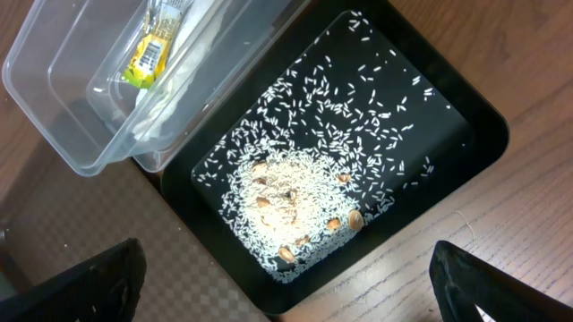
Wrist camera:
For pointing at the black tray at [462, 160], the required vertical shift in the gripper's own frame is down.
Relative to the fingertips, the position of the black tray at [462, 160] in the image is higher.
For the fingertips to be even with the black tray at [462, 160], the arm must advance 15.6 cm.
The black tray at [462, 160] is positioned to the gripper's right.
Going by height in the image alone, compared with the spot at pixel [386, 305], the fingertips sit higher.
